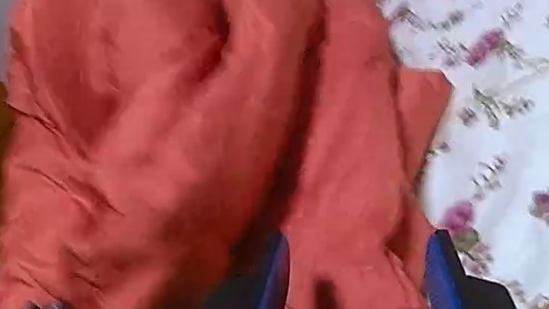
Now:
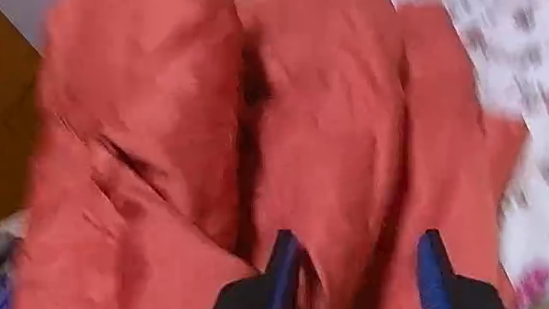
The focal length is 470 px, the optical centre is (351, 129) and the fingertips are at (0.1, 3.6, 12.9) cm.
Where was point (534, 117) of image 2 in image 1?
[455, 73]
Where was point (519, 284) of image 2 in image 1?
[443, 223]
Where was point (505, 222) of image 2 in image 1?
[428, 169]
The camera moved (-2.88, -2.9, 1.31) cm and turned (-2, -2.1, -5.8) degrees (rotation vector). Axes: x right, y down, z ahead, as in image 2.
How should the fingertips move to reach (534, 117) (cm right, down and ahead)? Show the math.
In image 1: (455, 73)
Lens distortion: too large to triangulate
Depth by eye ≈ 24.4 cm
Right of the camera ≈ 10.0 cm
Down from the camera ≈ -0.7 cm
From the fingertips = (right, down, depth) - fingertips = (10.0, -0.7, 24.4) - (0.1, 3.6, 12.9) = (9.9, -4.3, 11.5) cm
Is that point where the fingertips would close? no
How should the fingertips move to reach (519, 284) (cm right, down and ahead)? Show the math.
In image 1: (443, 223)
Lens distortion: too large to triangulate
Depth by eye ≈ 18.6 cm
Right of the camera ≈ 7.3 cm
Down from the camera ≈ 6.7 cm
From the fingertips = (right, down, depth) - fingertips = (7.3, 6.7, 18.6) - (0.1, 3.6, 12.9) = (7.2, 3.1, 5.7) cm
Is that point where the fingertips would close? no
